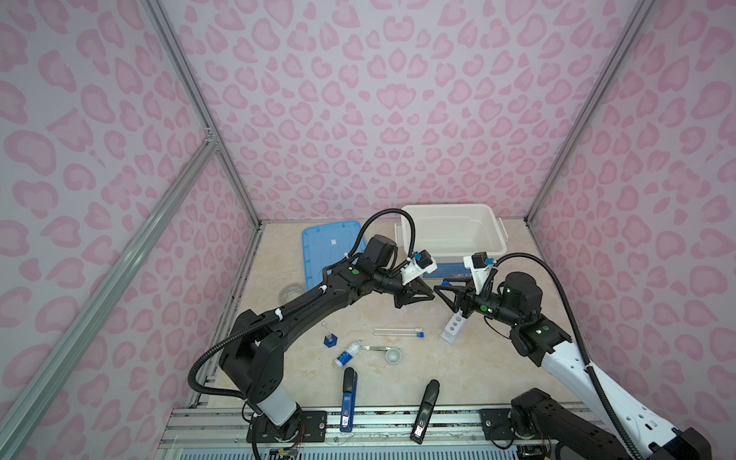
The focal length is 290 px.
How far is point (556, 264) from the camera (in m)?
1.111
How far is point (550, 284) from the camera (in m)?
1.028
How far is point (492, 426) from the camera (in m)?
0.746
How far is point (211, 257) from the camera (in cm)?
96.7
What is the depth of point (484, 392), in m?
0.807
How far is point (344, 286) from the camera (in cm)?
57.2
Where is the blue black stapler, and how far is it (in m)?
(349, 388), 0.766 m
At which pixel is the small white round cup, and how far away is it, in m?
(393, 355), 0.856 m
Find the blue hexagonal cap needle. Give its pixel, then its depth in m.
(329, 340), 0.894 m
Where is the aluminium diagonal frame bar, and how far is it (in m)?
(209, 148), 0.891 m
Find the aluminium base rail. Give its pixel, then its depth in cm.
(451, 427), 75.3 cm
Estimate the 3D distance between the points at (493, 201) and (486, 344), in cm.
59.9
